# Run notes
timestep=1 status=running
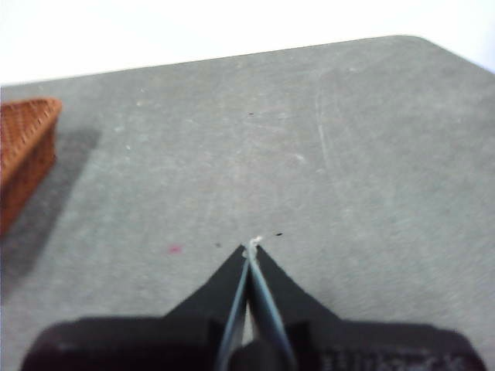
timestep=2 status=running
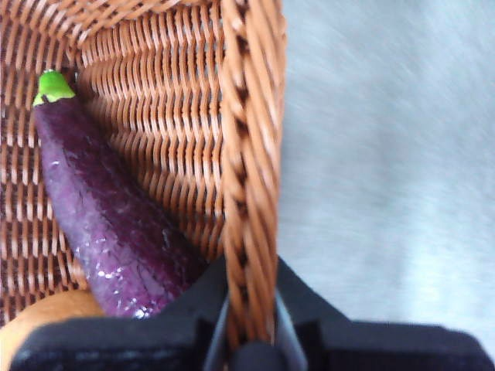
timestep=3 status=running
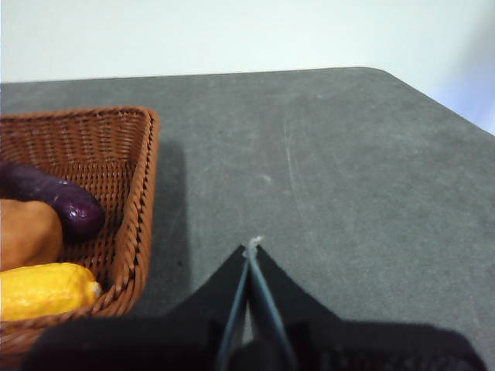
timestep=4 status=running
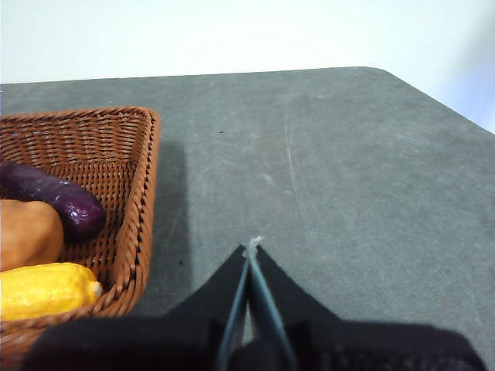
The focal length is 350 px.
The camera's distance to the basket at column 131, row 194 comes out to 27 cm.
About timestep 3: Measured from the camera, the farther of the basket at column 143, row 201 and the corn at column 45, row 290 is the basket.
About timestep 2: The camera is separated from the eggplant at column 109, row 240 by 13 cm.
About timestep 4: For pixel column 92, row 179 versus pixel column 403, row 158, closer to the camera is pixel column 92, row 179.
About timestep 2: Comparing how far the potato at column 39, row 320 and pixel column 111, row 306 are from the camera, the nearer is pixel column 111, row 306.
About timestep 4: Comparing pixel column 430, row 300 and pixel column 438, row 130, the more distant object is pixel column 438, row 130.
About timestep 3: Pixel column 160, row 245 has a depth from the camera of 30 cm.
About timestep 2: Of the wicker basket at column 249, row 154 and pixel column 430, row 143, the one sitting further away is pixel column 430, row 143.
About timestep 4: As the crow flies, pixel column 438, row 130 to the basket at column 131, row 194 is 42 cm.
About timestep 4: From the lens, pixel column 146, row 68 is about 68 cm away.
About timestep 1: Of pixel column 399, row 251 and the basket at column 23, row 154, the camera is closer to pixel column 399, row 251.
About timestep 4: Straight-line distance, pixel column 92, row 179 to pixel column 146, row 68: 39 cm.
